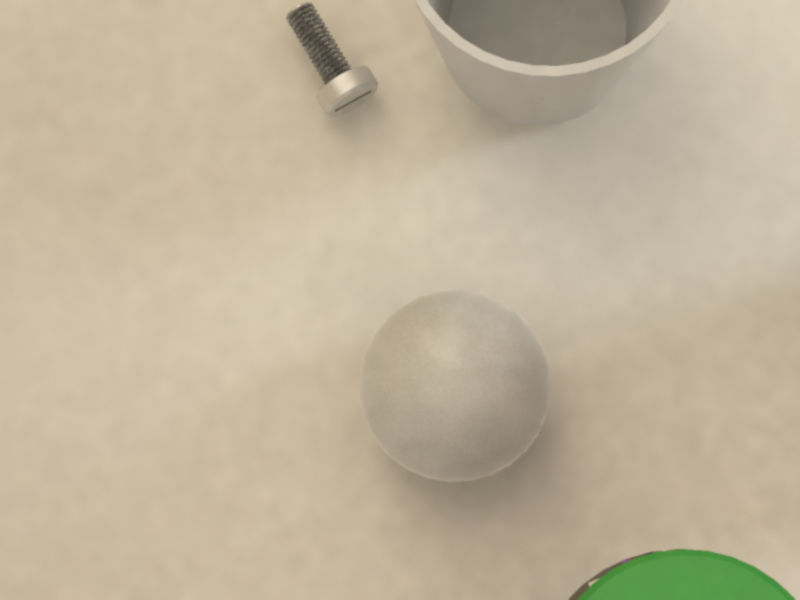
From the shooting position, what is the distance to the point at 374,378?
38.44 inches

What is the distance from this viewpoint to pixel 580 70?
953 mm

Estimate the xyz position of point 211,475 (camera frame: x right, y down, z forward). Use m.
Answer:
(-0.057, 0.053, 1.015)

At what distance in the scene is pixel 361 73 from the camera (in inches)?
40.47

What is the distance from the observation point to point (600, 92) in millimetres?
1008

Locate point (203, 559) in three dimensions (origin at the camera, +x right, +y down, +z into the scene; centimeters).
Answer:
(-5.9, 7.8, 100.8)

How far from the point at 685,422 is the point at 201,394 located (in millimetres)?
147

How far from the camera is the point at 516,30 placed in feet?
3.429

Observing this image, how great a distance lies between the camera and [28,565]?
1008mm

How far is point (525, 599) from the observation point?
3.296 ft

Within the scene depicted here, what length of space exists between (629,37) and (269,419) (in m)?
0.162

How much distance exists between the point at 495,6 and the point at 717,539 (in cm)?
18.1

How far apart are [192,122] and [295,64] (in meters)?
0.037

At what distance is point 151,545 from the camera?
1.009m

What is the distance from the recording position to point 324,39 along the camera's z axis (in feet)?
3.395

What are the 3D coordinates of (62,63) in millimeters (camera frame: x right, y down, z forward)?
(-105, -74, 1047)

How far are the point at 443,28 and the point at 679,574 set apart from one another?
7.09 inches

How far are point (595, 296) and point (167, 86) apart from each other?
5.86 inches
